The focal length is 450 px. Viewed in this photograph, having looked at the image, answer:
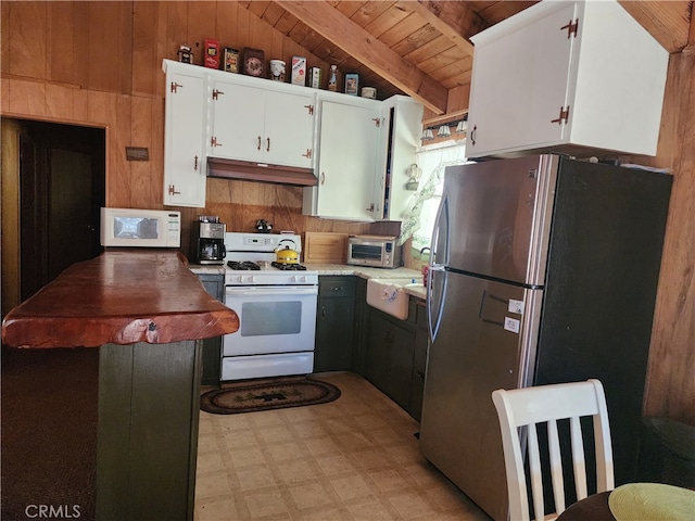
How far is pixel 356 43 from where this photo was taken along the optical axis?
10.9 ft

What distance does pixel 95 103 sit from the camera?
11.2 feet

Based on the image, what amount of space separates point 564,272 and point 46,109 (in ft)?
11.9

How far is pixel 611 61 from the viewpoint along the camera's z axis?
1904 millimetres

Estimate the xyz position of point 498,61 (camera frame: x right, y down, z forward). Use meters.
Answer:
(0.76, -1.00, 2.27)

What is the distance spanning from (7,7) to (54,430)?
291 centimetres

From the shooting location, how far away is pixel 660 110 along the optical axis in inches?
80.4

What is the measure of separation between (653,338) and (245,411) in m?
2.37

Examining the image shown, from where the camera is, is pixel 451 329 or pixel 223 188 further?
pixel 223 188

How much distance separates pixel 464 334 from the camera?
2154 mm

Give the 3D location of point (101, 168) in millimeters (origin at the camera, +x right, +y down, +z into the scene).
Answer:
(-2663, -993, 4879)

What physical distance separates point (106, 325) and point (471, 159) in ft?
6.77

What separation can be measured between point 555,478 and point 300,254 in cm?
309

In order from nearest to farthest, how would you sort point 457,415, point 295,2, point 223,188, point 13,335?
1. point 13,335
2. point 457,415
3. point 295,2
4. point 223,188

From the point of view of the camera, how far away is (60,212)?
15.9ft

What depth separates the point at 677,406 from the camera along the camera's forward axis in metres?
2.05

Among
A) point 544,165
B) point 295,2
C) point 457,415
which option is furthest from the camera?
point 295,2

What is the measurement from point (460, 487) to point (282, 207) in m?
2.69

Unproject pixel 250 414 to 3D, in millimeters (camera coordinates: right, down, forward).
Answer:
(-642, 1016, 2979)

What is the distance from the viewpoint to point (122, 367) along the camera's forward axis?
4.30 ft

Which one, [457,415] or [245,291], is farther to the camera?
[245,291]

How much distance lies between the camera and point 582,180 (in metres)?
1.82

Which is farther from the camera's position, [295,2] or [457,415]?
[295,2]
